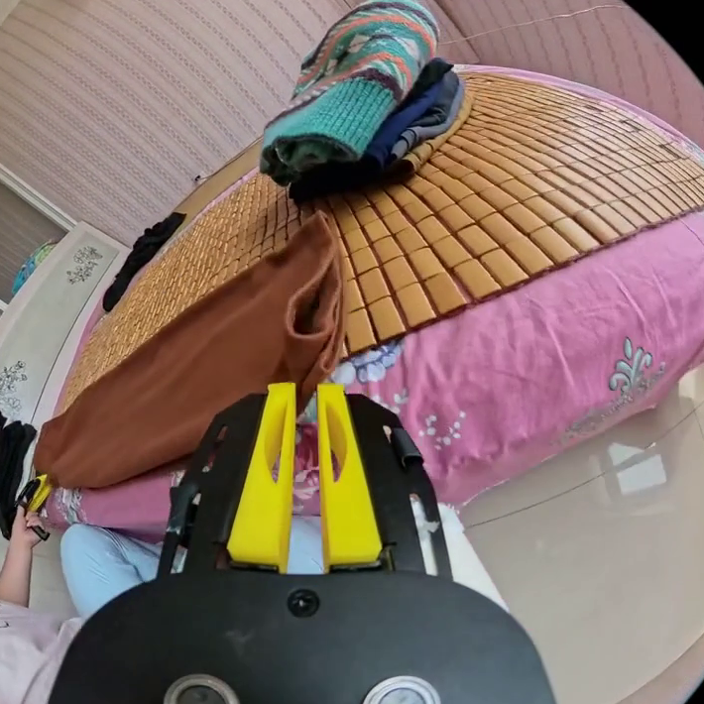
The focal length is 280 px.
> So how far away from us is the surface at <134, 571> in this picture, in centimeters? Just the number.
40.5
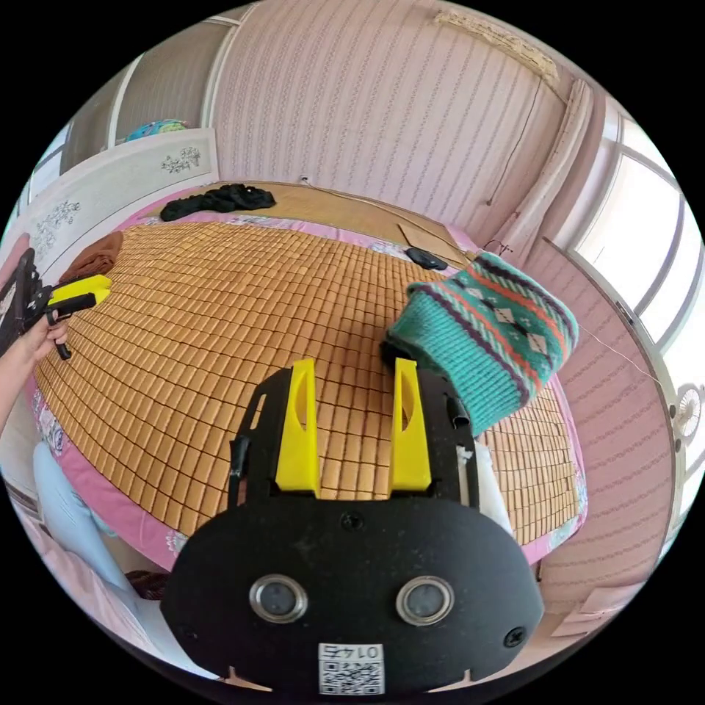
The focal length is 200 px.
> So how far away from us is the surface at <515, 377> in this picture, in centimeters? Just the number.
29.4
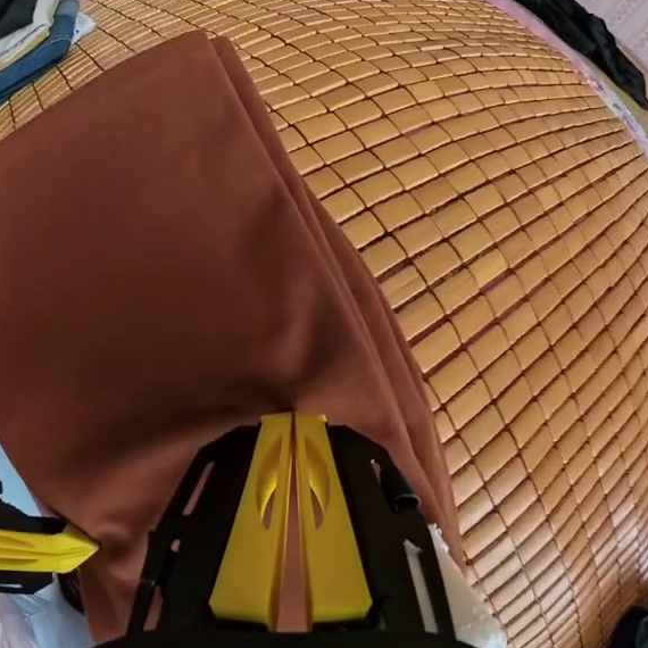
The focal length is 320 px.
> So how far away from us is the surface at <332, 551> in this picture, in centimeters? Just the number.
5.9
